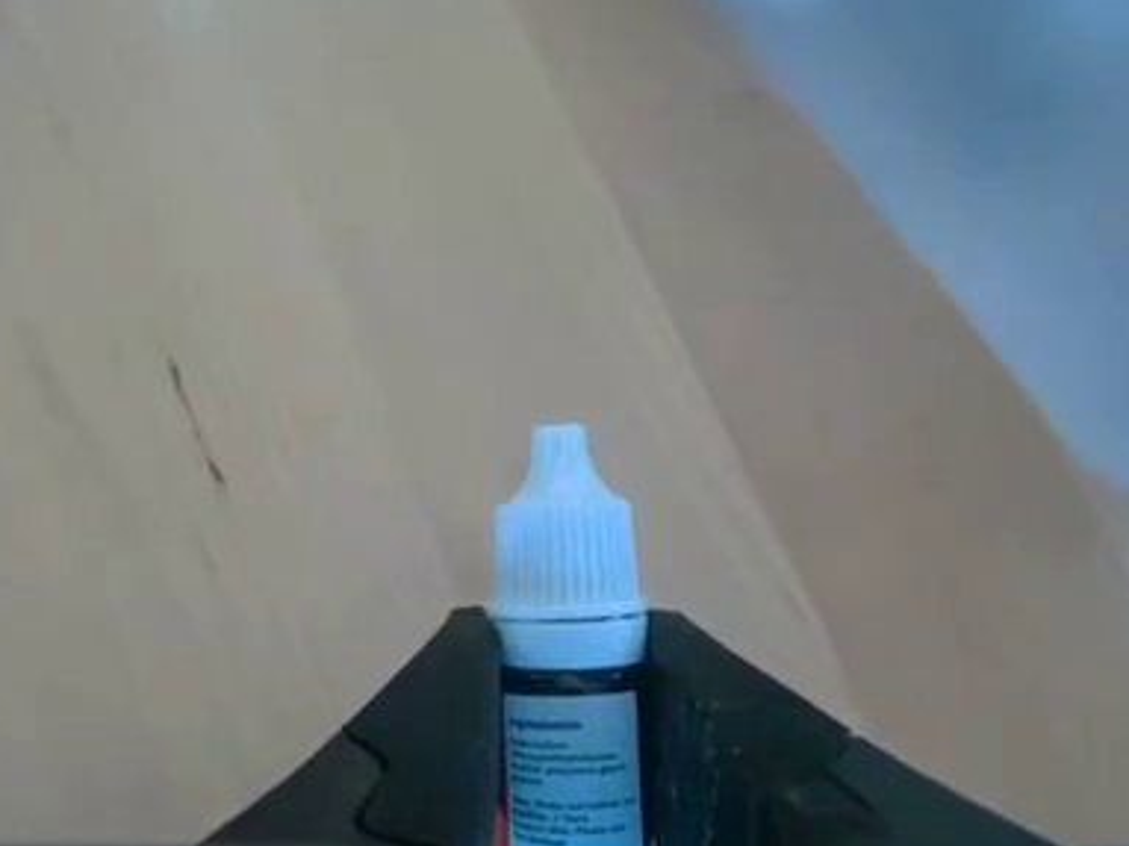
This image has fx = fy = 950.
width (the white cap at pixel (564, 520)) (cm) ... 1.4
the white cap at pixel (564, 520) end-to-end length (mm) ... 21
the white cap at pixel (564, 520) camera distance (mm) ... 97
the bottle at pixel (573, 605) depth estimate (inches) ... 3.8
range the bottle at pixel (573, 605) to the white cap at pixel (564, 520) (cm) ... 0.9
